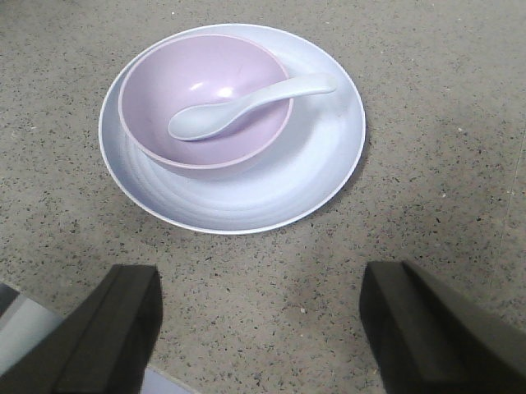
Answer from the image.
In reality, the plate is 22.1 centimeters wide.
